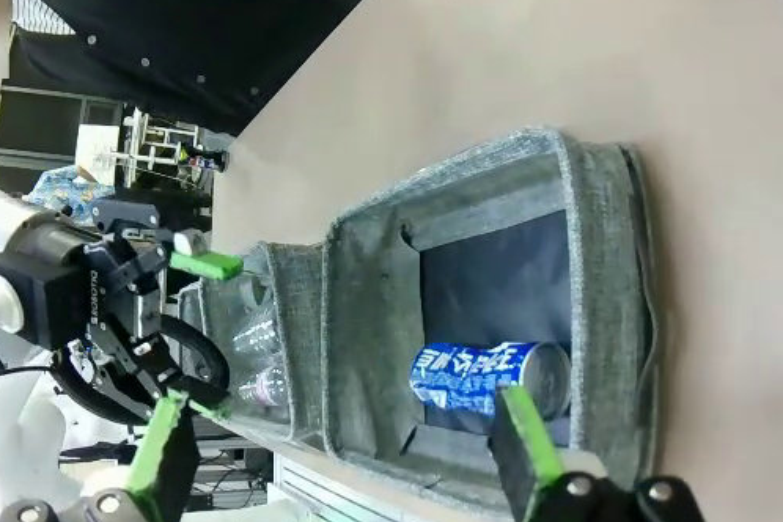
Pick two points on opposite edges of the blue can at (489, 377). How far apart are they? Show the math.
Real span ≈ 4.4 cm
Edge pixels: (489, 349), (489, 414)
Apparent span = 414 - 349 = 65 px
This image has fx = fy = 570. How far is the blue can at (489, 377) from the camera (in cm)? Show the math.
Depth = focal length · real span / apparent span = 570 · 4.4 / 65 = 38.6 cm
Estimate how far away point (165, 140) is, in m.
5.280
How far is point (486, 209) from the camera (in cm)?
44.0
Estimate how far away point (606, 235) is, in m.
0.276
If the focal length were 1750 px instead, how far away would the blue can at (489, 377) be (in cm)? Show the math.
Depth = focal length · real span / apparent span = 1750 · 4.4 / 65 = 118.5 cm
